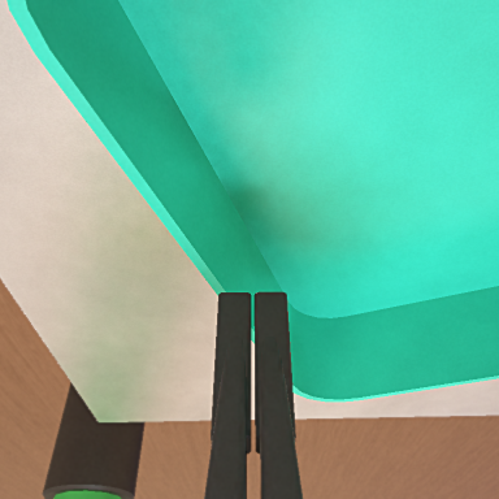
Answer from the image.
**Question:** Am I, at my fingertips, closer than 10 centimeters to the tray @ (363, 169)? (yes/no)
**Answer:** Yes

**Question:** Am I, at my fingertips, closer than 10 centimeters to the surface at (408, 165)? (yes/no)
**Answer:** Yes

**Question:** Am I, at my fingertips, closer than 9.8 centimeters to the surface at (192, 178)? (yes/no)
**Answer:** Yes

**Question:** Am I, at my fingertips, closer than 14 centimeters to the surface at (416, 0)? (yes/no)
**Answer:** Yes

